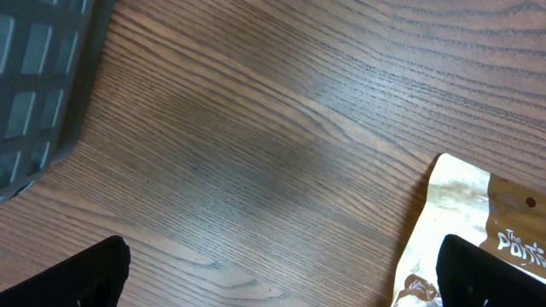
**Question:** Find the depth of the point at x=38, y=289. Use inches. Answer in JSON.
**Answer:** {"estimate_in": 2.5}

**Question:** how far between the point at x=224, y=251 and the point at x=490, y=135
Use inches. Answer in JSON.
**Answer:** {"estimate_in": 9.2}

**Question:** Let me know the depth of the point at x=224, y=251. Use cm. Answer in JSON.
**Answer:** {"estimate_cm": 24.2}

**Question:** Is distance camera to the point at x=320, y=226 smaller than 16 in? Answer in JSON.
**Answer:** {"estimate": true}

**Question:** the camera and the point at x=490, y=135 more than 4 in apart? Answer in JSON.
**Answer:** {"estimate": true}

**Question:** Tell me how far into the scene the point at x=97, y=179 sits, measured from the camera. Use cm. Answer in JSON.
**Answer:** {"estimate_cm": 23.2}

